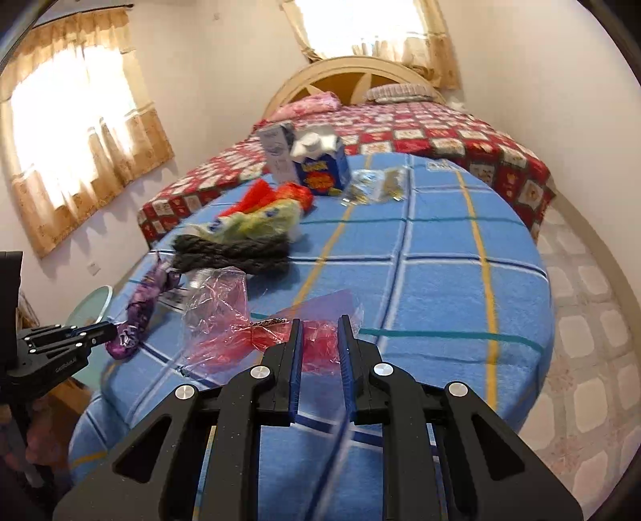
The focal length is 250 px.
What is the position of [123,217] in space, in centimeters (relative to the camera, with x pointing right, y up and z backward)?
(-158.1, 37.1, -153.7)

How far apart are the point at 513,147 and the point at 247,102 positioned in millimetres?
2788

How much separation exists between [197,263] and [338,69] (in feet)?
8.41

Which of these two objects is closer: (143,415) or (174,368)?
(143,415)

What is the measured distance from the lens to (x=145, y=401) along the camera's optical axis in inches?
5.77

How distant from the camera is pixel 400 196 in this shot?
31.6 cm

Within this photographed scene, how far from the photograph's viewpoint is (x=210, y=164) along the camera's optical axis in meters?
1.14

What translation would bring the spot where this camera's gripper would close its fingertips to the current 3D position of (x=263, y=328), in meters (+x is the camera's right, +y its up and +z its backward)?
(-0.031, 0.000, -0.004)

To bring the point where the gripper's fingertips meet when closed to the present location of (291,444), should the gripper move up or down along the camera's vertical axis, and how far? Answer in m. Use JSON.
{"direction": "down", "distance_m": 0.066}

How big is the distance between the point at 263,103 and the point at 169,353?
9.503 ft

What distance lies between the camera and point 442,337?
0.472 ft

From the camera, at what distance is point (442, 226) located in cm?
24.0

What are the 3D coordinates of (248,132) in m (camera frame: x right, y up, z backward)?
(-0.829, 1.564, -2.607)

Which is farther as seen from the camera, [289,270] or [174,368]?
[289,270]

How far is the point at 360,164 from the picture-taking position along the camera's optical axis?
0.44m

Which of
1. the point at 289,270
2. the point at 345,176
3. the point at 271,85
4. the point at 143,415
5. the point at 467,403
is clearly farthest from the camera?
the point at 271,85

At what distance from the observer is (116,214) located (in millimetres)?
1475

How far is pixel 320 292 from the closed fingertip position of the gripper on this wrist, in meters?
0.09

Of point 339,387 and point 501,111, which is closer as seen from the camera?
point 339,387

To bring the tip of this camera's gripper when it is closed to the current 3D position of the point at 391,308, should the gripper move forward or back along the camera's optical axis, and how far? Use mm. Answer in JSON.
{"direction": "forward", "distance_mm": 51}

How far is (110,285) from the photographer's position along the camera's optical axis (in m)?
1.44

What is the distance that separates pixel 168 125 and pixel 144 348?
2538 mm

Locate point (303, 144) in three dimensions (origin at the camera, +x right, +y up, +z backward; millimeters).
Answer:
(-20, 180, -347)

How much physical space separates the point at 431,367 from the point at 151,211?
4.056 feet

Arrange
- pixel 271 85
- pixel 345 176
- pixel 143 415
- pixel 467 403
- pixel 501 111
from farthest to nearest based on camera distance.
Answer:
pixel 271 85, pixel 501 111, pixel 345 176, pixel 143 415, pixel 467 403

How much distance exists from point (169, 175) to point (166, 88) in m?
0.98

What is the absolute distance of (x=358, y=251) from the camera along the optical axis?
0.25 metres
